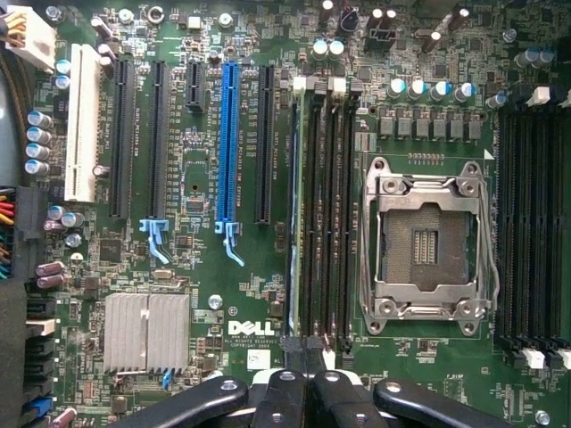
Question: How far is the empty socket at (x=426, y=237) from me, looking through this camera (m)? Round it.
Answer: approx. 0.21 m

Question: How far is the spot at pixel (x=416, y=275) from me, looking through this camera (m)? Round it.
Answer: approx. 0.21 m

Question: How far is the spot at pixel (x=350, y=73) from me, looking through this camera (m)? Round it.
Answer: approx. 0.21 m

Question: How far is the spot at pixel (x=121, y=285) from me, looking through this camera (m)? Round it.
Answer: approx. 0.20 m

Question: How far is the spot at pixel (x=145, y=363) from me, looking through this camera (m)? Round it.
Answer: approx. 0.20 m

Question: How far is the spot at pixel (x=188, y=251) from me, looking through this camera (m)? Round it.
Answer: approx. 0.21 m

Question: Estimate the distance that separates the empty socket at (x=426, y=237) and the spot at pixel (x=350, y=73). I need it in m. Round it.
Answer: approx. 0.11 m

